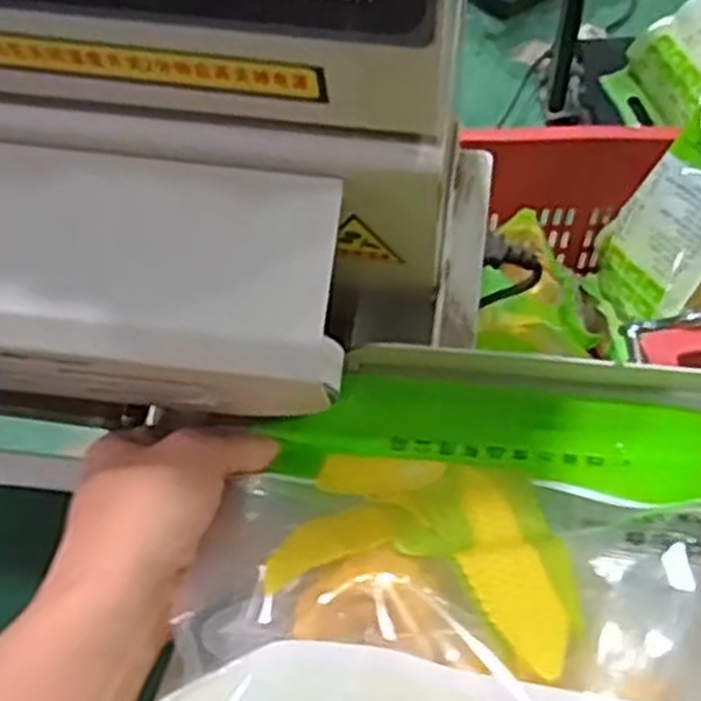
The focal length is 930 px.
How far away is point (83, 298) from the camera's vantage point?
306 millimetres

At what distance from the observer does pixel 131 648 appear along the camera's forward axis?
322mm

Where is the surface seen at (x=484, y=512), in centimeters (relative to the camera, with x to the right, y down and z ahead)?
(4.9, 5.9, 33.3)

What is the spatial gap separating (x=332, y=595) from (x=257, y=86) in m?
0.16

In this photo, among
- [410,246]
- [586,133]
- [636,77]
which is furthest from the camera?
[636,77]

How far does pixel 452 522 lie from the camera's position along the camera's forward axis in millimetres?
326

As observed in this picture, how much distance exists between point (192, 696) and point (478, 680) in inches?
3.74

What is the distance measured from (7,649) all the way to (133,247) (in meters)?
0.14

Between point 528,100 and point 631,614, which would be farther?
point 528,100

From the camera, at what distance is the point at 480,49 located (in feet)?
5.75

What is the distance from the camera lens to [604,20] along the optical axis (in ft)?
6.04

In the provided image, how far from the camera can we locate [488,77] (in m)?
1.71

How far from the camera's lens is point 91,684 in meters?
0.31

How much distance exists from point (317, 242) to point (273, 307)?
0.03 meters

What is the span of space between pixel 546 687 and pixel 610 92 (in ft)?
4.71

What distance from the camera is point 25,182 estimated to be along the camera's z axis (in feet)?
1.06

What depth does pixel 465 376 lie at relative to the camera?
0.40 m

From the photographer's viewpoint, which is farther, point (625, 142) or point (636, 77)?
point (636, 77)

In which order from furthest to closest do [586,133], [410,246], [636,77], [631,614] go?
[636,77] > [586,133] > [410,246] > [631,614]

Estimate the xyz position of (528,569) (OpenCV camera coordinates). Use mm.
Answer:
(59, 73, 301)

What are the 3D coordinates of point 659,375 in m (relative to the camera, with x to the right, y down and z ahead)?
(0.135, 0.011, 0.396)

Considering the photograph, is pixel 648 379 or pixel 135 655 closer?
pixel 135 655

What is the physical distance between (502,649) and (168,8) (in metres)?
0.21
